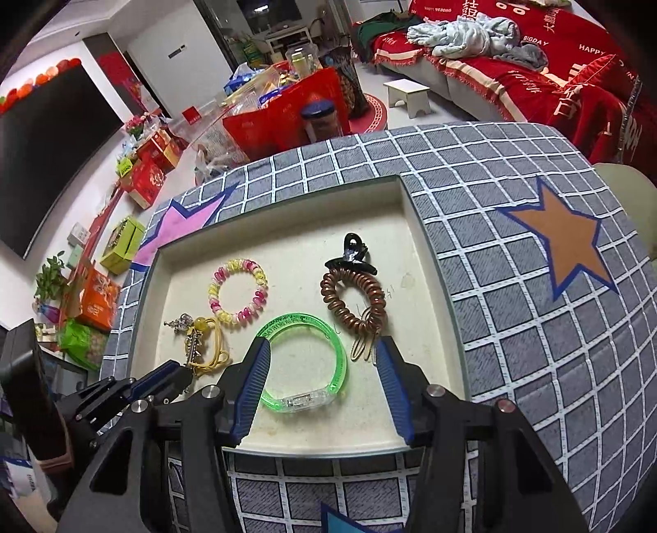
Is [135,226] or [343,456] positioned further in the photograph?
[135,226]

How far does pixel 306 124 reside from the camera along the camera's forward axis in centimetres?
57.6

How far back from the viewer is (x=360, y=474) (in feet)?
0.439

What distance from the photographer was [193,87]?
302.7 centimetres

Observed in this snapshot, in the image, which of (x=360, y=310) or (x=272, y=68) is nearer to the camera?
(x=360, y=310)

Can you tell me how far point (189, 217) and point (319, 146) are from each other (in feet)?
0.736

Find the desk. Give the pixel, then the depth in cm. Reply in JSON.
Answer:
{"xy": [533, 328], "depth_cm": 14.2}

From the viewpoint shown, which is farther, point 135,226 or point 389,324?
point 135,226

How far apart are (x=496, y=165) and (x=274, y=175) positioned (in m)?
0.295

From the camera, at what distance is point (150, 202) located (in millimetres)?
1721

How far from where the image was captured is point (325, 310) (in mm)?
199

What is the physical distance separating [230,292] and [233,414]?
0.181 m

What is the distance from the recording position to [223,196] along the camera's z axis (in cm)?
34.3

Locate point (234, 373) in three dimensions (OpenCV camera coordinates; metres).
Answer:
(-0.034, 0.036, 0.089)

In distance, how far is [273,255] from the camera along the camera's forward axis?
24.4 cm

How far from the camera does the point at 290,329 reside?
199mm

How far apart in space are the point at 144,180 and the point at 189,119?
155.8 cm

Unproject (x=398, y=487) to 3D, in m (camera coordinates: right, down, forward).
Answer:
(0.052, 0.139, 0.121)
